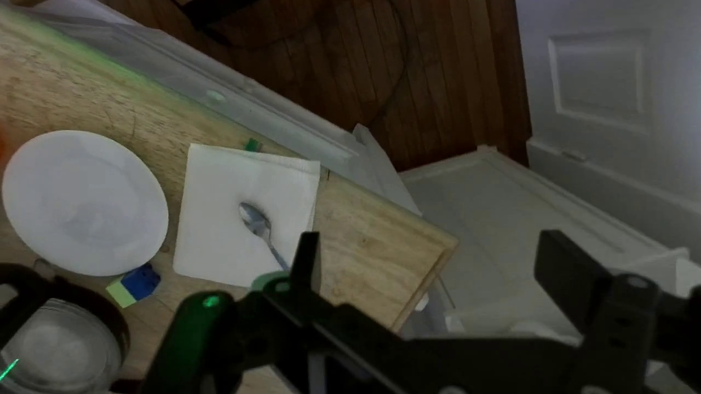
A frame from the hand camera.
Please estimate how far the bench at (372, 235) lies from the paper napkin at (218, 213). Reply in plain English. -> Taking depth into account, the bench at (372, 235) and the paper napkin at (218, 213) are 7.3 in apart.
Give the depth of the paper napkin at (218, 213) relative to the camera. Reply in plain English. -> Looking through the camera, the paper napkin at (218, 213) is about 18.5 in away.
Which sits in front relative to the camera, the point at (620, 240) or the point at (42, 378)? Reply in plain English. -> Comparing how far the point at (620, 240) and the point at (42, 378) are from the camera, the nearer is the point at (42, 378).
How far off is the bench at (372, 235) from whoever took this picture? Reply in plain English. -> The bench at (372, 235) appears at a camera distance of 19.6 in.
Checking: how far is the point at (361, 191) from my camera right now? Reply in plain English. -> The camera's distance to the point at (361, 191) comes out to 18.9 in.
